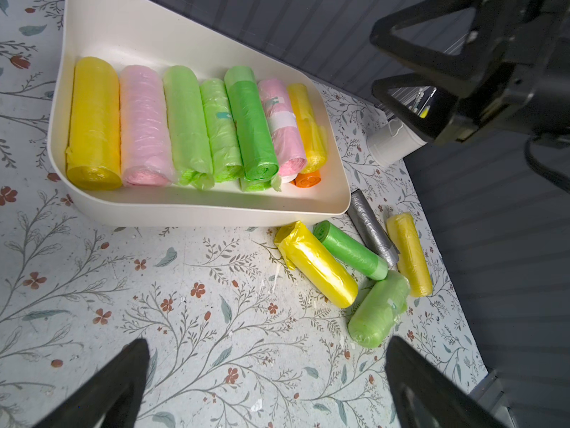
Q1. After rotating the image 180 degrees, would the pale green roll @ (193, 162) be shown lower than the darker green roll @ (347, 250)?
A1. Yes

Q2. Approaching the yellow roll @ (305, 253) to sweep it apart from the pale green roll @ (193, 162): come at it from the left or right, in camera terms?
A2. Left

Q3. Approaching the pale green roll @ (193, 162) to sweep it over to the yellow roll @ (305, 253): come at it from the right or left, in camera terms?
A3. Left

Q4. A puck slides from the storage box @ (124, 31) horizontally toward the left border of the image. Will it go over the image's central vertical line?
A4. No

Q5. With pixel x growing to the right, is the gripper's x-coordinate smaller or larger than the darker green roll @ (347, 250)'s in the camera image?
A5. Smaller

